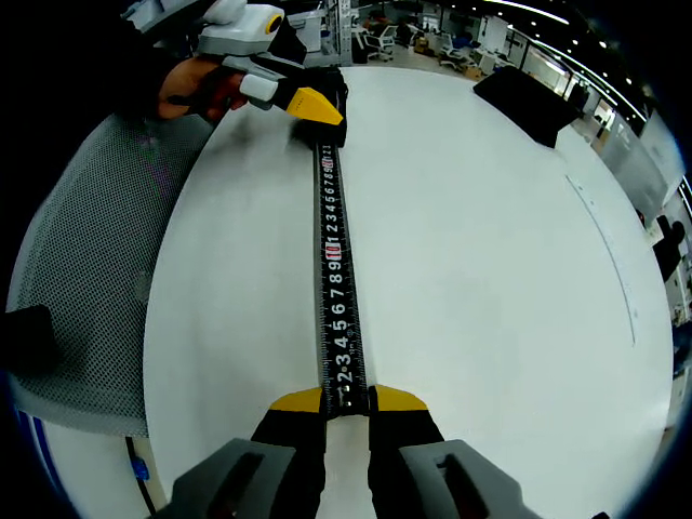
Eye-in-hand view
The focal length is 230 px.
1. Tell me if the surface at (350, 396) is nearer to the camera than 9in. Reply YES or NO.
YES.
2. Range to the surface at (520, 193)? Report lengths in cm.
About 18.8cm.
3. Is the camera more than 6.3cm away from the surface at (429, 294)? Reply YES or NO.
YES.
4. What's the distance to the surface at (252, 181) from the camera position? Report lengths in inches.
About 8.0in.
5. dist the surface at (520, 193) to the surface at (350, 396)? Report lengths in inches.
About 10.0in.
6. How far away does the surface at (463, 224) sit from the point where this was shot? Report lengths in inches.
About 6.8in.
